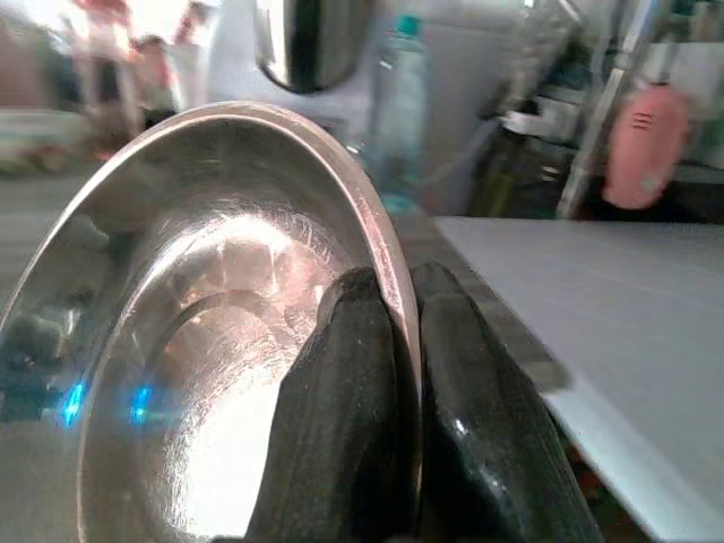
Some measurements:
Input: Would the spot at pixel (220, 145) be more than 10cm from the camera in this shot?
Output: yes
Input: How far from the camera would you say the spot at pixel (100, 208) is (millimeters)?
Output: Looks like 159mm.
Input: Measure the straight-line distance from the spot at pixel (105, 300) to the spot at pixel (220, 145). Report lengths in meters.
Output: Just about 0.083m.
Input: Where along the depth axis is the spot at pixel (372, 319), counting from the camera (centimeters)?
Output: Roughly 7.2cm from the viewpoint.
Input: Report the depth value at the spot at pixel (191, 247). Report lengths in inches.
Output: 6.7in, roughly.
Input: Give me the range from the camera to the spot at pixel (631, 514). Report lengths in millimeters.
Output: 264mm, roughly.
